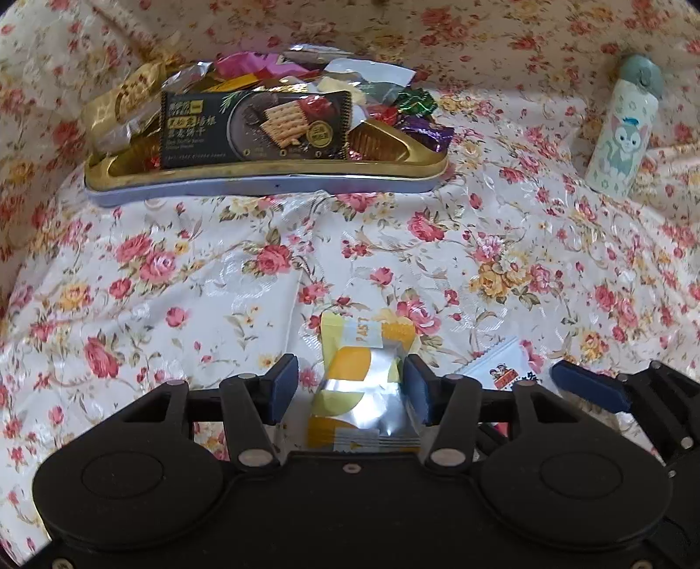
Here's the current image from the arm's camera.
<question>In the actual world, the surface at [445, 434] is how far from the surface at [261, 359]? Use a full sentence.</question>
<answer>Going straight from the surface at [445, 434] to the surface at [261, 359] covers 12.1cm.</answer>
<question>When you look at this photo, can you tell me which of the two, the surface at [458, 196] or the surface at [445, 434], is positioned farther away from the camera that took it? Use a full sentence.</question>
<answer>Comparing the surface at [445, 434] and the surface at [458, 196], the more distant object is the surface at [458, 196].</answer>
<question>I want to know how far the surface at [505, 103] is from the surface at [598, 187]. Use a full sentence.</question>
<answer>From the surface at [505, 103] to the surface at [598, 187] it is 15.4cm.</answer>
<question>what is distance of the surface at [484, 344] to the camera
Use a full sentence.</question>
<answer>The camera's distance to the surface at [484, 344] comes out to 18.4cm.</answer>
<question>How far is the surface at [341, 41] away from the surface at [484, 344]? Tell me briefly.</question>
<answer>Straight-line distance, the surface at [341, 41] to the surface at [484, 344]: 33.0cm.</answer>
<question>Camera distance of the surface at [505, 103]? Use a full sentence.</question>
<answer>The surface at [505, 103] lies at roughly 32.6cm from the camera.</answer>
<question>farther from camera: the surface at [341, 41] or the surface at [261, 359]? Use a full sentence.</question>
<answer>Of the surface at [341, 41] and the surface at [261, 359], the camera is farther from the surface at [341, 41].</answer>
